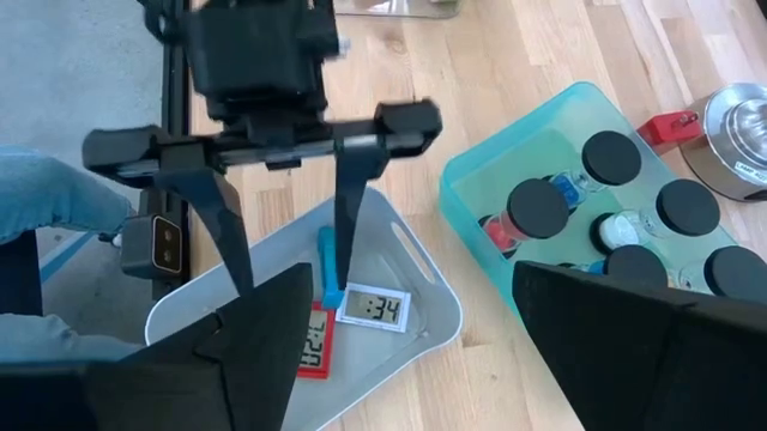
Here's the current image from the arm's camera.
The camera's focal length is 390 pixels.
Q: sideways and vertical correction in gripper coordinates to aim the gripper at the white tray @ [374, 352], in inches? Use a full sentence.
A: To center the white tray @ [374, 352] on the tool axis, the gripper moves 0.7 in left and 7.1 in down.
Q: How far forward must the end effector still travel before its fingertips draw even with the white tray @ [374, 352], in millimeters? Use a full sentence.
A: Along where the gripper points, the separation between its tips and the white tray @ [374, 352] is 184 mm.
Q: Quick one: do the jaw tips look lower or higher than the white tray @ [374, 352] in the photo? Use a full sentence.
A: The jaw tips are higher in the photo.
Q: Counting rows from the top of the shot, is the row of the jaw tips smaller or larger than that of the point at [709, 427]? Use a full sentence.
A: The row number is smaller for the jaw tips.
